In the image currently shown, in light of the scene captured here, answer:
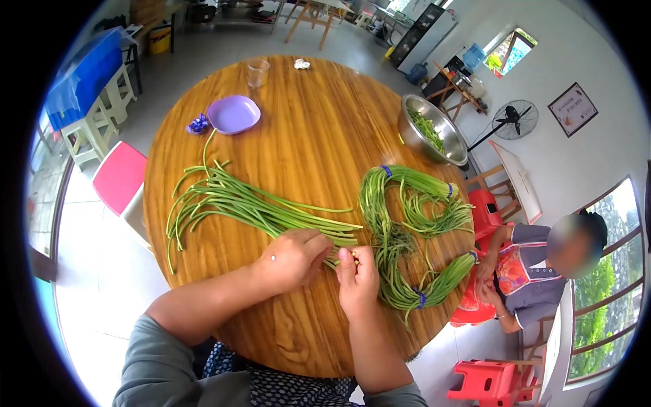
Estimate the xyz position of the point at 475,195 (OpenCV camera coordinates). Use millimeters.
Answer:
(861, -77, 1178)

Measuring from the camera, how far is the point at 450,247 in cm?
59.4

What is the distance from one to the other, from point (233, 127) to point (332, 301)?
0.446m

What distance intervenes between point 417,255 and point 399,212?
12.6 centimetres

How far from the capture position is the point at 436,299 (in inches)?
18.28

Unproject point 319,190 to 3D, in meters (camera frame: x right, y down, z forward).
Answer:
(-0.057, -0.038, 0.467)

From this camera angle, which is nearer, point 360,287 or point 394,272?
point 360,287

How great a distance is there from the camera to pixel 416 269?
1.614 ft

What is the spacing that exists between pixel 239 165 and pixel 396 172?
0.398 meters

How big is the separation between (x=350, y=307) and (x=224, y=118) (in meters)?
0.500

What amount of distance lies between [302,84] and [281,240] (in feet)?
1.877

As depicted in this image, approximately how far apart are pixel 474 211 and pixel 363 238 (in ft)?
3.381

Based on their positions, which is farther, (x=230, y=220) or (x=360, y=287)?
(x=230, y=220)

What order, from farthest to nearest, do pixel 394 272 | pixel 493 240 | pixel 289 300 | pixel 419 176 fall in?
pixel 493 240
pixel 419 176
pixel 394 272
pixel 289 300

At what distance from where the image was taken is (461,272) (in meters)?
0.516

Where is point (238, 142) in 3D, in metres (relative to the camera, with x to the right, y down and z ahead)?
(-0.250, -0.154, 0.431)

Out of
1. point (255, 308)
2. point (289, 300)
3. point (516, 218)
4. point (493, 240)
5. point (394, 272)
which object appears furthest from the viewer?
point (516, 218)

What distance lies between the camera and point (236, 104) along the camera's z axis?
0.444 m

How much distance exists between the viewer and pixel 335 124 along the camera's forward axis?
58.9 cm

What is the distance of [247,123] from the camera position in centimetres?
43.9

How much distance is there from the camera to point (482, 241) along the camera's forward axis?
5.577ft

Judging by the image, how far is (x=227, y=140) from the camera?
1.353ft

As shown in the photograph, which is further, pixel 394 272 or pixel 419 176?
pixel 419 176
